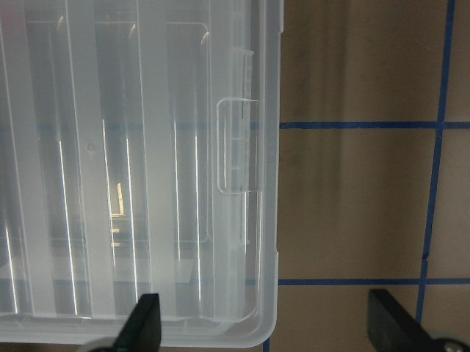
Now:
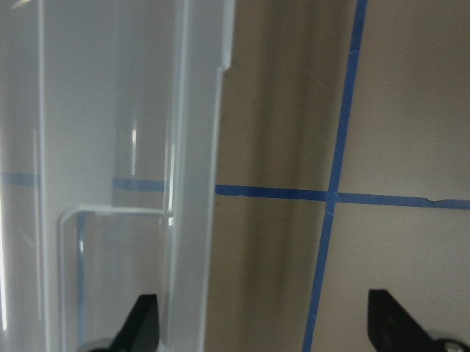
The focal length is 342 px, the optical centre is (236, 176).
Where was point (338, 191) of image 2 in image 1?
[445, 120]
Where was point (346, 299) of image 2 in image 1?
[455, 200]
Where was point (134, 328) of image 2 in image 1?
on the gripper
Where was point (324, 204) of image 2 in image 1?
[435, 130]
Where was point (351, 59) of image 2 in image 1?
[447, 28]
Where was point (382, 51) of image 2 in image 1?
[469, 20]
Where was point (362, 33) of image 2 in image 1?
[453, 10]
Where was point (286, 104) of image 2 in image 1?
[404, 63]
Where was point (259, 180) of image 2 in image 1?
[388, 116]
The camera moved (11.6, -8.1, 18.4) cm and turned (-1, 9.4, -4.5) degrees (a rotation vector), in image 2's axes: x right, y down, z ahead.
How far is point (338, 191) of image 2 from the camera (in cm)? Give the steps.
Same point in image 1: (445, 120)
Lens distortion: small
Without the rotation = (445, 120) rotated by (1, -9.4, 4.5) degrees = (378, 132)
Parallax in y = 132 − 191 = -59 px
Pixels from centre = 132 − 176 = -44 px
Depth = (focal length × move down − pixels from centre × move ahead) ÷ parallax = (342 × (-8.1) − (-44) × 18.4) ÷ (-59) = (-2770.2 − (-809.6)) ÷ (-59) = -1960.6 ÷ (-59) = 33.2 cm
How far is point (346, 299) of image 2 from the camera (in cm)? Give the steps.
Same point in image 1: (455, 200)
Lens distortion: small
Without the rotation = (455, 200) rotated by (1, -9.4, 4.5) degrees = (381, 206)
Parallax in y = 206 − 299 = -93 px
Pixels from centre = 206 − 176 = 30 px
Depth = (focal length × move down − pixels from centre × move ahead) ÷ parallax = (342 × (-8.1) − 30 × 18.4) ÷ (-93) = (-2770.2 − 552) ÷ (-93) = -3322.2 ÷ (-93) = 35.7 cm
